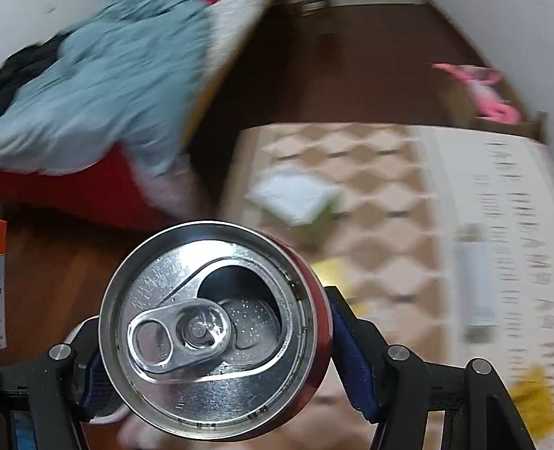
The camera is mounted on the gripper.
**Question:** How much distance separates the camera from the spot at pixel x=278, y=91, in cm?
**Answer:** The spot at pixel x=278, y=91 sits about 145.2 centimeters away.

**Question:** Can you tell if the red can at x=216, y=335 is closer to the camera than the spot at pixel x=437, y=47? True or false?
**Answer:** true

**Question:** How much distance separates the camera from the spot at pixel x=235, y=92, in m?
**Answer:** I'd say 1.534 meters.

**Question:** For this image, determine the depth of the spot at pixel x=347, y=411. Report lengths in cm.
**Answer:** 28.7 centimeters or so.

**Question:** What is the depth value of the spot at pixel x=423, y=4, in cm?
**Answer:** That's 190.8 centimeters.

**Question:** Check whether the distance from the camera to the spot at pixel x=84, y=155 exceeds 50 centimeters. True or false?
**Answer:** true

